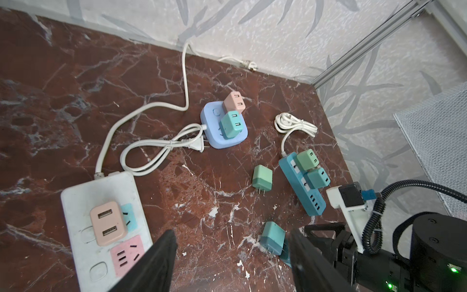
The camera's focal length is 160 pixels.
**If I flick the blue power strip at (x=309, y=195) sideways toward whichever left-or-right border of the image is closest, does it go right or left?
A) right B) left**
A

**Which side of the image centre has room free of the blue power strip, right or left?
A) right B) left**
B

